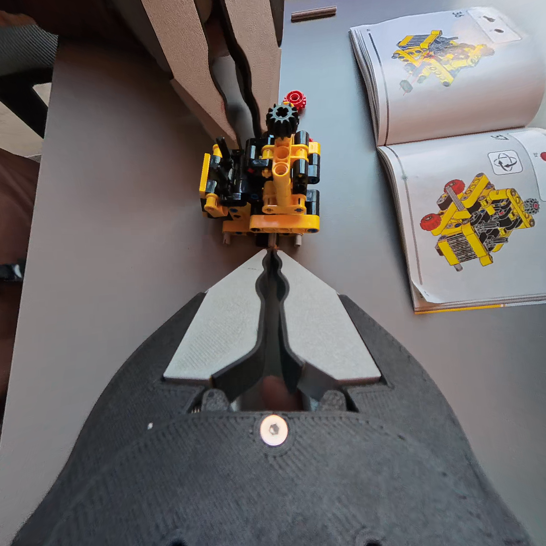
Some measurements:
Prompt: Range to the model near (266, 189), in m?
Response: approximately 0.119 meters

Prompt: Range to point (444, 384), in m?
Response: approximately 0.128 meters

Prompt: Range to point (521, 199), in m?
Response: approximately 0.136 meters

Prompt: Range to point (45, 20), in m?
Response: approximately 0.211 meters

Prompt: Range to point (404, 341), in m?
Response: approximately 0.135 meters

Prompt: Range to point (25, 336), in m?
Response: approximately 0.157 meters

